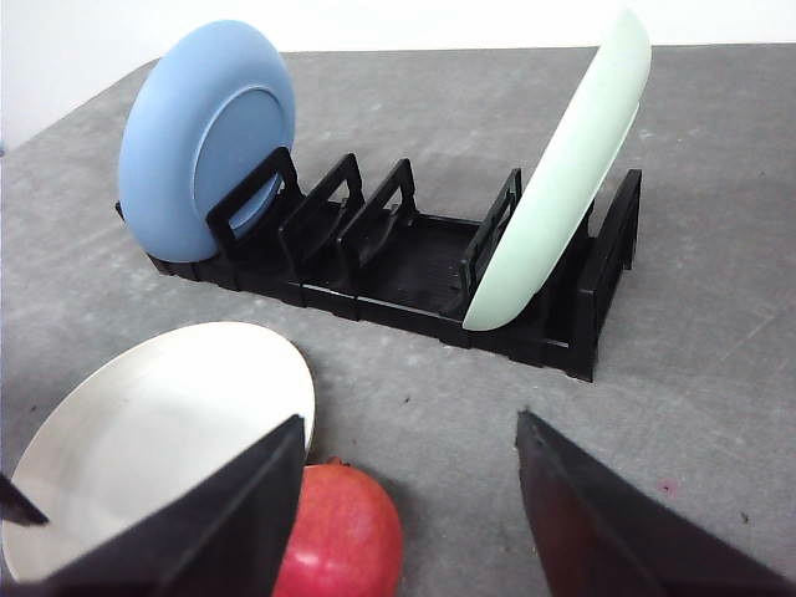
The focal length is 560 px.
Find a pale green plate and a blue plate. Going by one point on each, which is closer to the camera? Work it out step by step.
Pale green plate: pixel (566, 168), depth ~ 24.4 cm
Blue plate: pixel (205, 131), depth ~ 39.4 cm
Compare the depths: 24.4 < 39.4
Answer: pale green plate
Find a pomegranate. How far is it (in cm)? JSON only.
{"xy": [338, 534], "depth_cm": 24.5}
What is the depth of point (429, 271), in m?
0.445
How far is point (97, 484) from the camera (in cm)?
37.5
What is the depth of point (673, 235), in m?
0.424
